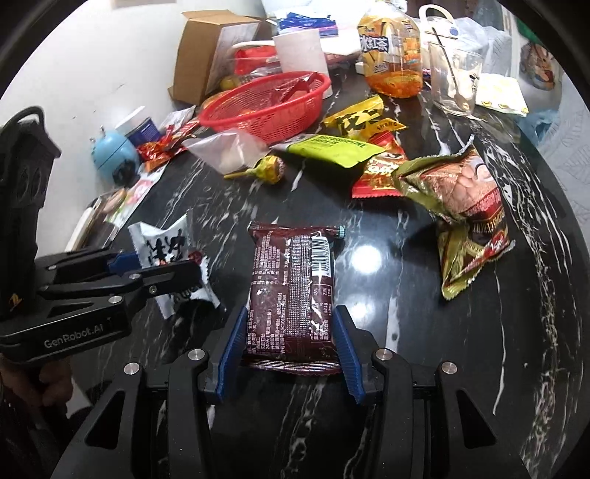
<question>How far does the brown wrapper seen at (291,291) lie from the point of view of this shot? (in inches) Digits only.</question>
<answer>4.6</answer>
<question>Which one is closer up, the surface at (389,128) or the surface at (185,272)?</question>
<answer>surface at (185,272)</answer>
<question>Which one is deeper in the image, the surface at (259,384) or the surface at (383,81)?</question>
<answer>surface at (383,81)</answer>
<question>distance from camera to the surface at (305,413)? (in inches) Digits only.</question>
<answer>4.1</answer>
<question>Say the depth of the surface at (299,432). (in inches) Digits only.</question>
<answer>3.9</answer>
<question>Along the viewing direction, how far away is the surface at (201,194)? (in inches) Digits only.</question>
<answer>9.4</answer>
<question>how far between the brown wrapper seen at (291,291) and the surface at (259,384)
(in inches) Digits only.</question>
<answer>2.5</answer>
